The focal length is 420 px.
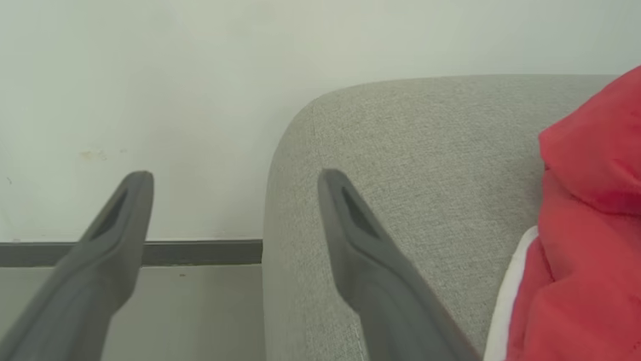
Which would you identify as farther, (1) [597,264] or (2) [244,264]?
(2) [244,264]

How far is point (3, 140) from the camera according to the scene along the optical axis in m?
0.483

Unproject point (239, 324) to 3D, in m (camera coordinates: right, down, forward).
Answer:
(-0.113, 0.203, 0.576)

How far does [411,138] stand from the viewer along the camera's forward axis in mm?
318

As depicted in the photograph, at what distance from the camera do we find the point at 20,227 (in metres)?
0.565

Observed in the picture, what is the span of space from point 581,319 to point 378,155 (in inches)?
6.54

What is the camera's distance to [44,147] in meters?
0.497

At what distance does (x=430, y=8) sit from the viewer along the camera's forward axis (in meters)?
0.463

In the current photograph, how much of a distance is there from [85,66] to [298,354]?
15.91 inches

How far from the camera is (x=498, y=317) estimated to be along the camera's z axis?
7.53 inches

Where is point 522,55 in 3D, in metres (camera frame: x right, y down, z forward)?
(0.228, -0.144, 0.509)

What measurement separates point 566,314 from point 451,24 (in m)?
0.382

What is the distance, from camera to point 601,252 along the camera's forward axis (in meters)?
0.184

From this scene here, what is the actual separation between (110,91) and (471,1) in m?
0.420

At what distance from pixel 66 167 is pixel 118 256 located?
53.4 cm

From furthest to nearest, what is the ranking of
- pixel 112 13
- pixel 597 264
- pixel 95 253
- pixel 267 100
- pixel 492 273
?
pixel 267 100, pixel 112 13, pixel 492 273, pixel 597 264, pixel 95 253

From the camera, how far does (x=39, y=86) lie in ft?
1.479

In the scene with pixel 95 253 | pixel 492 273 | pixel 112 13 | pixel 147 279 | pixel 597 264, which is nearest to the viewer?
pixel 95 253

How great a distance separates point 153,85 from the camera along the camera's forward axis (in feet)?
1.546

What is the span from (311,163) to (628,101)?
0.651 feet

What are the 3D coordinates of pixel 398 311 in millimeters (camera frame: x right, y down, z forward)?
(13, 23, 75)

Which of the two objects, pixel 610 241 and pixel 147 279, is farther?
pixel 147 279

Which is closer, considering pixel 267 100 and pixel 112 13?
pixel 112 13
